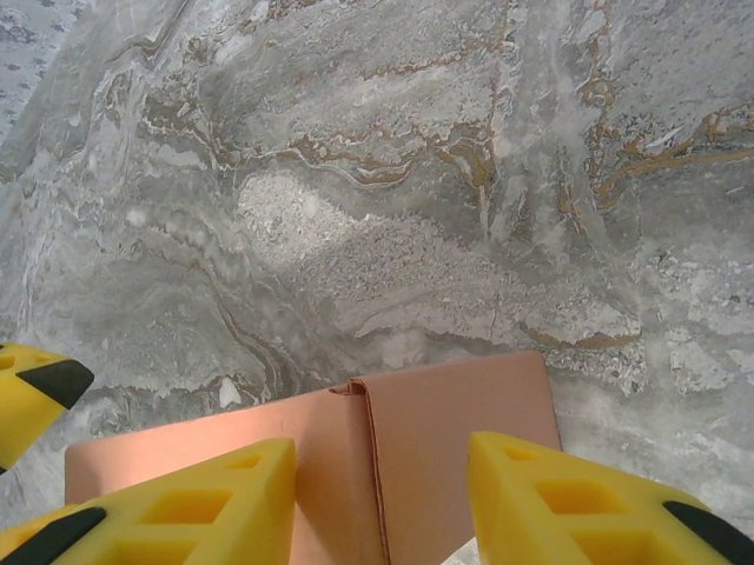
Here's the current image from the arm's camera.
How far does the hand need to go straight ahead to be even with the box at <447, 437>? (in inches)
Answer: 0.6 inches
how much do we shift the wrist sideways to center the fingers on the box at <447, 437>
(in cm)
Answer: 1.6 centimeters right
